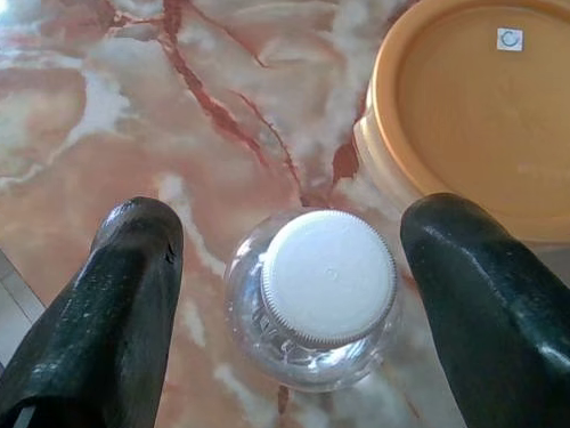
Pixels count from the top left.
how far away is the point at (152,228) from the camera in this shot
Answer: 9.2 centimeters
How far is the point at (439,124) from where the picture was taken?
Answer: 21.1 centimeters
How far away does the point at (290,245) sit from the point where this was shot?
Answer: 10.1 centimeters
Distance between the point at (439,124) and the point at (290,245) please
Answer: 13.8 centimeters
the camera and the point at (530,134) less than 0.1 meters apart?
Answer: no
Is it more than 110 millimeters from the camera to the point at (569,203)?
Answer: yes
